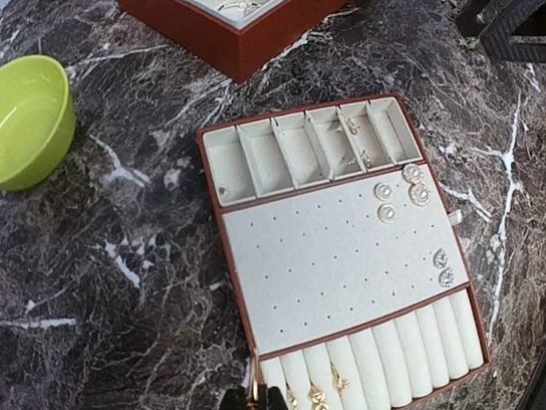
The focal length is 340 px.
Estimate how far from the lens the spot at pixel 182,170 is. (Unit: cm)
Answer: approximately 24.1 cm
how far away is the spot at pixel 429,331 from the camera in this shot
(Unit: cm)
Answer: approximately 19.5 cm
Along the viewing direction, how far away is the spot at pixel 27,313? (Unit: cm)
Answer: approximately 19.8 cm
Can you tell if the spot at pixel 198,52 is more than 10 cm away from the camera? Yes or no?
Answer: yes
